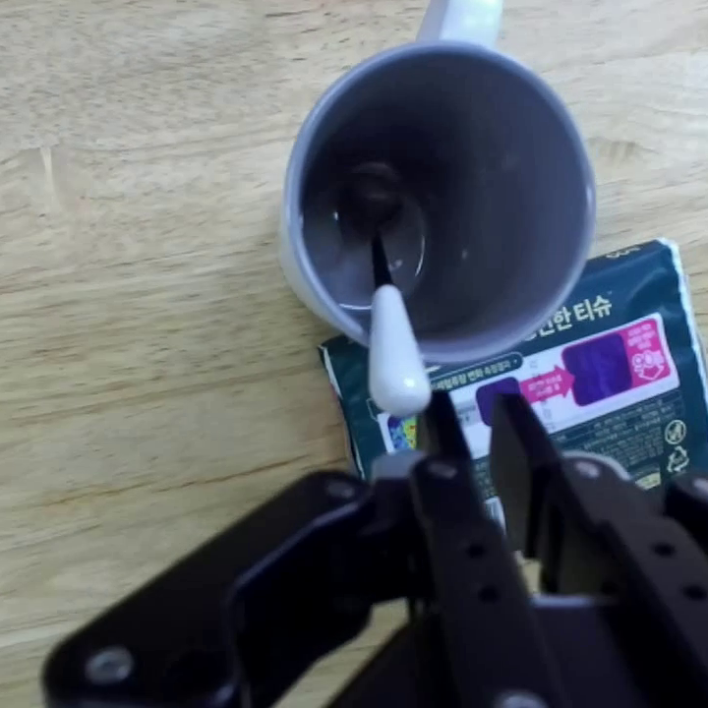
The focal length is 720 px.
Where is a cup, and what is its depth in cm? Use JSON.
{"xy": [438, 119], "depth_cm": 23.4}
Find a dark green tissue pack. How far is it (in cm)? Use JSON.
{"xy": [608, 370], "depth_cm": 30.3}
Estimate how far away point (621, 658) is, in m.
0.087
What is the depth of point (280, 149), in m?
0.305
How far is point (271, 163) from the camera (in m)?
0.305
